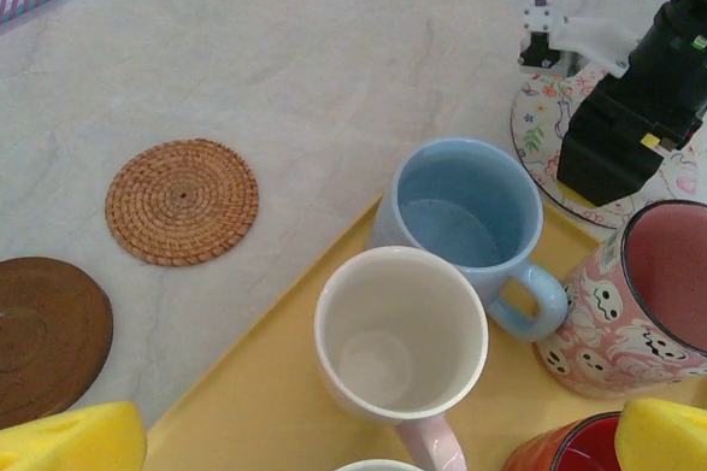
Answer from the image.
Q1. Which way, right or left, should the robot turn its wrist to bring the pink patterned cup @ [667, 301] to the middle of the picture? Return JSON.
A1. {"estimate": "right"}

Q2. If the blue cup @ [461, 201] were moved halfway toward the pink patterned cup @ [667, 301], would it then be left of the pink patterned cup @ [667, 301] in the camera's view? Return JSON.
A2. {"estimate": "yes"}

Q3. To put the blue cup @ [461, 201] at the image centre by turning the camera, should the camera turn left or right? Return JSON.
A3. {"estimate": "right"}

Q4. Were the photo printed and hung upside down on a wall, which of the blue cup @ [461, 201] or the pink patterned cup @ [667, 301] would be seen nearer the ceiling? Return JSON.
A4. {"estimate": "the pink patterned cup"}

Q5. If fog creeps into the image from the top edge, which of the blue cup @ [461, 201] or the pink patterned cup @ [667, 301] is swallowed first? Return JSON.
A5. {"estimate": "the blue cup"}

